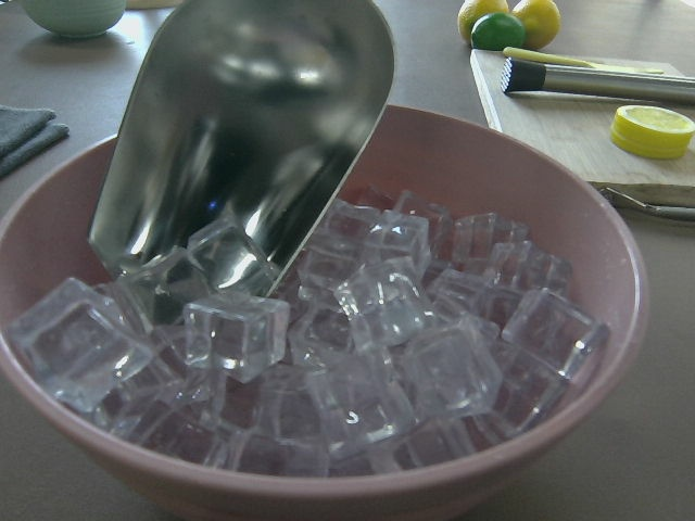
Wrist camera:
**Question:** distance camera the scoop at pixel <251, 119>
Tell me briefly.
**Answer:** I'd estimate 21.6 cm.

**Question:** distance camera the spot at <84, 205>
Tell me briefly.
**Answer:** I'd estimate 18.9 cm.

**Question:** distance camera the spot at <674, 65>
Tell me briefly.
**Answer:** I'd estimate 66.3 cm.

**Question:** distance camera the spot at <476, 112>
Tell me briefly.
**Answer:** I'd estimate 50.0 cm.

